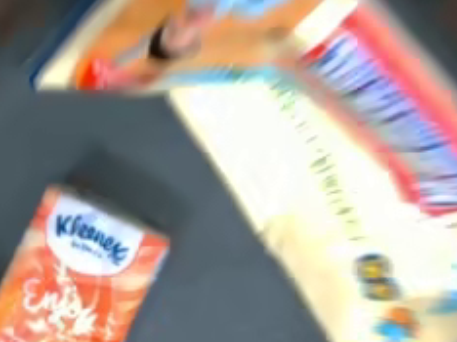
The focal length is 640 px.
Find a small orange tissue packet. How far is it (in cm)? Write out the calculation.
Pixel: (88, 256)
Opposite edges: (10, 268), (130, 325)
Size in the image = √((130 − 10)² + (325 − 268)²) = 133 px
True size ≈ 5.1 cm
Distance = focal length × true size ÷ size in the image = 640 × 5.1 ÷ 133 = 24.5 cm
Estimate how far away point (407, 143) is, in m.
0.201
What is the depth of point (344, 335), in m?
0.244
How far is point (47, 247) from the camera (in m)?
0.243
